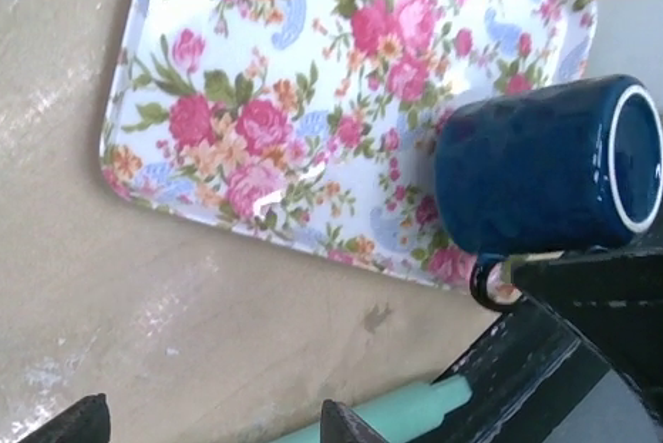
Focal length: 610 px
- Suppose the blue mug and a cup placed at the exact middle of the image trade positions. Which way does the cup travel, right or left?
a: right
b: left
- a
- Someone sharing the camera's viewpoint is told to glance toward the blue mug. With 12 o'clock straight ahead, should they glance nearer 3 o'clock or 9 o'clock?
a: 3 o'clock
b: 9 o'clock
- a
